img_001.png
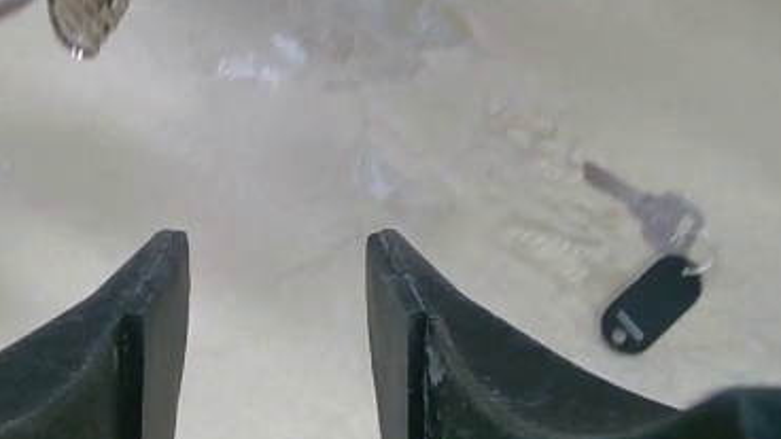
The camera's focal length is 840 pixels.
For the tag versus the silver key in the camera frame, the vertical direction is down.
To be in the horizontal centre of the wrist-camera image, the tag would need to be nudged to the left.
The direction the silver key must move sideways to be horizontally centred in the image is left.
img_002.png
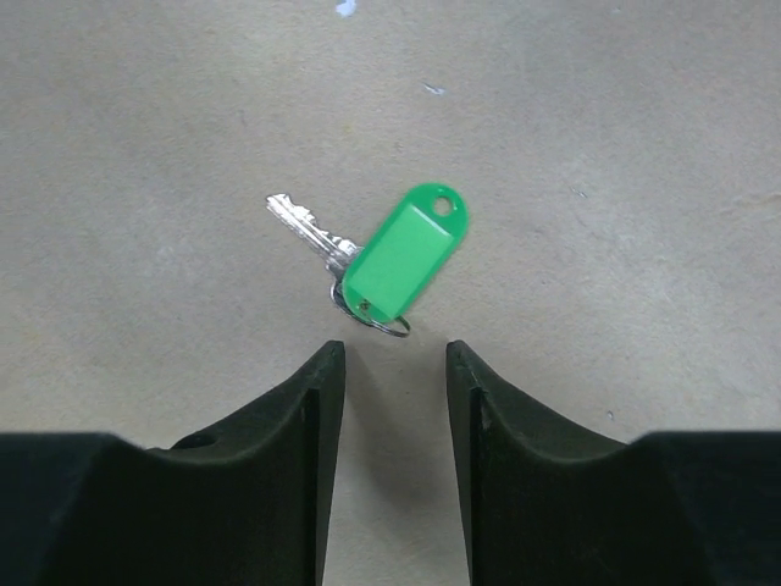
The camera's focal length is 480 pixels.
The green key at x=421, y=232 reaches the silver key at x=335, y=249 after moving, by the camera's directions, 3 centimetres left, 0 centimetres down and 0 centimetres forward.
